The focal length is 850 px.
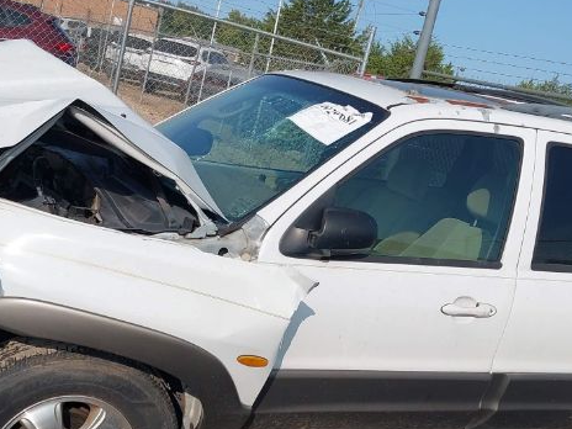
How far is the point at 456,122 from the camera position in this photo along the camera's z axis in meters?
3.65

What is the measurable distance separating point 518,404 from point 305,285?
56.1 inches

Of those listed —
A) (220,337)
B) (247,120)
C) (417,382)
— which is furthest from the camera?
(247,120)

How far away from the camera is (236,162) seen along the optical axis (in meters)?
3.97

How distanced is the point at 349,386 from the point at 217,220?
2.82ft

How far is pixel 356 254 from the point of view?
3345 mm

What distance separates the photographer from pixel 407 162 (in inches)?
143

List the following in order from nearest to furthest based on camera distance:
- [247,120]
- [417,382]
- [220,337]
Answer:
[220,337] < [417,382] < [247,120]

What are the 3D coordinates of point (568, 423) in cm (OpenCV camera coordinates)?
(135, 100, 399)

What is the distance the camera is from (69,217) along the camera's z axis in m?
3.28

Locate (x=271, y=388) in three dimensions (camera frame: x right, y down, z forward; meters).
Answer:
(-0.06, 0.68, 3.28)

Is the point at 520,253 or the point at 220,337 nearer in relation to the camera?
the point at 220,337

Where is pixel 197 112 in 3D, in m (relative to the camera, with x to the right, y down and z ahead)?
(-0.46, -0.53, 4.55)

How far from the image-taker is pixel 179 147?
3.80 metres

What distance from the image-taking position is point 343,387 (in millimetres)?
3402

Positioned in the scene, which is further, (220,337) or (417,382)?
(417,382)

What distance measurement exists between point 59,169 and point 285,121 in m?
1.04

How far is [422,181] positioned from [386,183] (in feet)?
0.58

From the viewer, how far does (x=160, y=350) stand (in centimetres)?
296

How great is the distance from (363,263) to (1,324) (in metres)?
1.37

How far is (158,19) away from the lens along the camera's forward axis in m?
13.0

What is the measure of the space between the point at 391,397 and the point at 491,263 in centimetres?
71

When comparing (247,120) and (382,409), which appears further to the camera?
(247,120)
